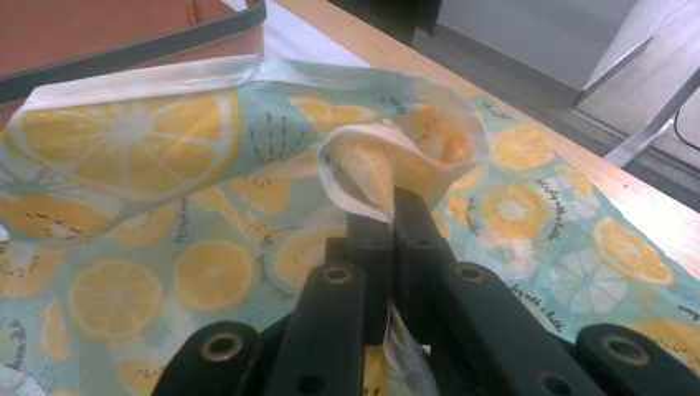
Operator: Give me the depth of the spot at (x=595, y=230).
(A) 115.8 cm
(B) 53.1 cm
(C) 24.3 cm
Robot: (C) 24.3 cm
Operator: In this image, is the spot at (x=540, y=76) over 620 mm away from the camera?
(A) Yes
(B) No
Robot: (A) Yes
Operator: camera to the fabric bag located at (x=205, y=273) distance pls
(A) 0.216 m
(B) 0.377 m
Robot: (A) 0.216 m
